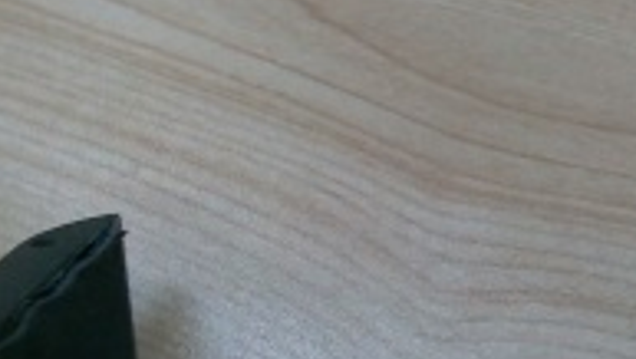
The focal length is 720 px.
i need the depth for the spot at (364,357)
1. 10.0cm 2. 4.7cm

1

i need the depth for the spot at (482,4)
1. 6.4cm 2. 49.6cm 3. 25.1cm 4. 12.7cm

4

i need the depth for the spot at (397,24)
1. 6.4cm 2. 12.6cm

2

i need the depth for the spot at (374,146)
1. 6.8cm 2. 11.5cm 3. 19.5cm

2

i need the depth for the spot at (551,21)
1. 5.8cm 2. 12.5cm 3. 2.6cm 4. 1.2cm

2

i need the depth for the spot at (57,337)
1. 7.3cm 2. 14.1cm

1

